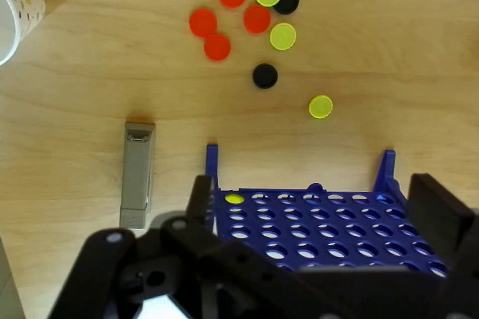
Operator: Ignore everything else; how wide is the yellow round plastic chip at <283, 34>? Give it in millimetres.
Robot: About 32 mm.
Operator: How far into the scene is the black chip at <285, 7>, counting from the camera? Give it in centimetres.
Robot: About 42.4 cm.
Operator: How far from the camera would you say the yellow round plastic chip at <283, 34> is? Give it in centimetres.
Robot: About 44.0 cm.
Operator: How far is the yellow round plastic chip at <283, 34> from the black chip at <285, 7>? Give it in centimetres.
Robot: About 3.1 cm.
